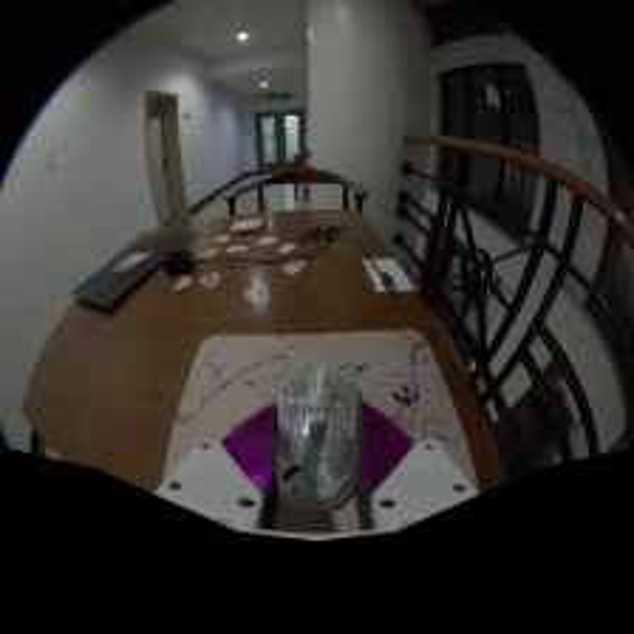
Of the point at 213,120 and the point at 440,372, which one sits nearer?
the point at 440,372

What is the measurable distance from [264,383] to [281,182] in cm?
126.4

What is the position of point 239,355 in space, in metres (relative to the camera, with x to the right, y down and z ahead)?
(-0.085, 0.042, 0.258)

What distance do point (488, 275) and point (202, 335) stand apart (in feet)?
2.84

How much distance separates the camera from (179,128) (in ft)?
7.65

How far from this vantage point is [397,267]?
410 millimetres

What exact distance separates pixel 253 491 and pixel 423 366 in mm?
219

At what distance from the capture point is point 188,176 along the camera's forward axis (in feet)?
10.16

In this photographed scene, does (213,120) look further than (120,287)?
Yes

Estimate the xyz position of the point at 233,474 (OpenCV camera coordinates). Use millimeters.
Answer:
(-34, 64, 81)

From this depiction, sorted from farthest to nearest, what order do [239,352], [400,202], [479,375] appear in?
[400,202] → [479,375] → [239,352]

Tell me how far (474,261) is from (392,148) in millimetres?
899

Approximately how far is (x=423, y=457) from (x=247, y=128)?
7302 millimetres

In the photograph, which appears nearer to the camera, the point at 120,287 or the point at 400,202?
the point at 120,287

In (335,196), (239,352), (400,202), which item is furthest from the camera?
(335,196)

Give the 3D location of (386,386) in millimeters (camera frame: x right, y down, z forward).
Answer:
(66, 68, 227)

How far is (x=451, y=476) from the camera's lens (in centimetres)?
7.3

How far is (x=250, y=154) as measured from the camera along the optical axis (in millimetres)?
5486

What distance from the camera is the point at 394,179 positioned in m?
1.30

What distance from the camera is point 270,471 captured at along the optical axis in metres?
0.09

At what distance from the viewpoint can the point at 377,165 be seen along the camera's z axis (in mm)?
1252

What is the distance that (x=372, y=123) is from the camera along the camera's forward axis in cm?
108.3

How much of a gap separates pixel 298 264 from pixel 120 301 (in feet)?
1.12
